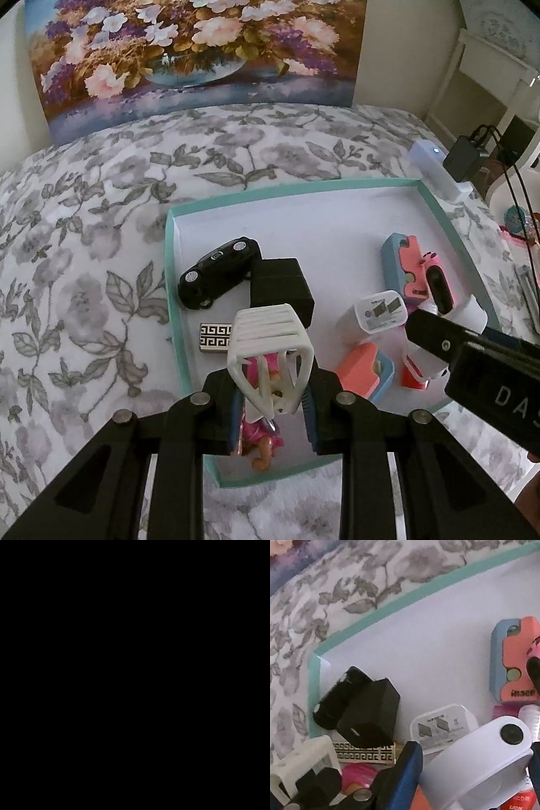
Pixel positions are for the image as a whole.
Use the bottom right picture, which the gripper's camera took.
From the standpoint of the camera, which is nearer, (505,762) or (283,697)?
(505,762)

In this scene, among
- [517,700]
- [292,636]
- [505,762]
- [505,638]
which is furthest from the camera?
[292,636]

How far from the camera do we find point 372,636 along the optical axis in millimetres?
278

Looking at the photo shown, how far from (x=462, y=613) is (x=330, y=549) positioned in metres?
0.369

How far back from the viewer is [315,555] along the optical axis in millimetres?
467

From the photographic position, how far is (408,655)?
24.6cm

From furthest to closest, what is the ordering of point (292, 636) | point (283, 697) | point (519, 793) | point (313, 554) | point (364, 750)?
point (313, 554) > point (292, 636) > point (283, 697) > point (364, 750) > point (519, 793)

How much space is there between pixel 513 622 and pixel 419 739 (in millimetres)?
116

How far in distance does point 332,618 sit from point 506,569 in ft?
0.785

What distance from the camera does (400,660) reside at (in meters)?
0.248

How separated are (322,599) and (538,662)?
0.350 meters

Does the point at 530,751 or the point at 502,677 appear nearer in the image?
the point at 530,751

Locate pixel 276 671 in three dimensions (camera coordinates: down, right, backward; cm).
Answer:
(-0.6, -21.9, -38.4)

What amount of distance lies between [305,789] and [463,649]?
0.168 m

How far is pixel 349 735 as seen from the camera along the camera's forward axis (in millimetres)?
204

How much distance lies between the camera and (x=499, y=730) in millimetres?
99

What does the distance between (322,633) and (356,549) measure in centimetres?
17.1

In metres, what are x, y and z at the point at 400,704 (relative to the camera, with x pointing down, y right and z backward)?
(0.027, -0.004, -0.230)

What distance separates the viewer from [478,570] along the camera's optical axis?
0.720ft

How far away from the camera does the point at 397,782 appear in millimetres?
87

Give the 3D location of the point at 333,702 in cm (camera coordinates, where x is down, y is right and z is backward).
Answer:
(2.5, -7.1, -23.9)

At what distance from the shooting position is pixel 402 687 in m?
0.236

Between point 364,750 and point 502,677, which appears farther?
point 364,750
